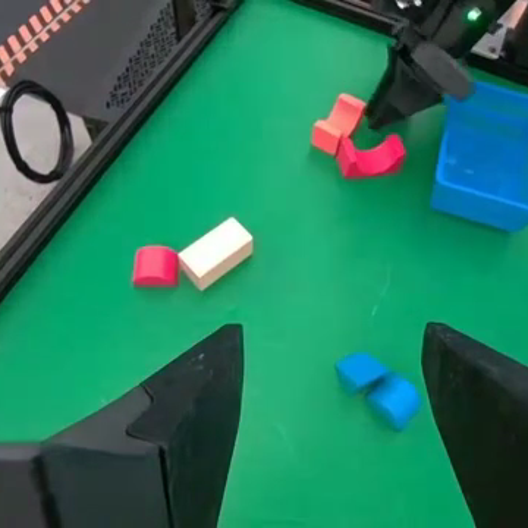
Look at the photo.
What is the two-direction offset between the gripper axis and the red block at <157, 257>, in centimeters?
12.4 cm left, 7.5 cm down
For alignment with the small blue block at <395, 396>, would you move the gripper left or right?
right
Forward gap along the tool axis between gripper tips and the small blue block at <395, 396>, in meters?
~0.219 m
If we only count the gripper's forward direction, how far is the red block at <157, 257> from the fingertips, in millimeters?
~289 mm
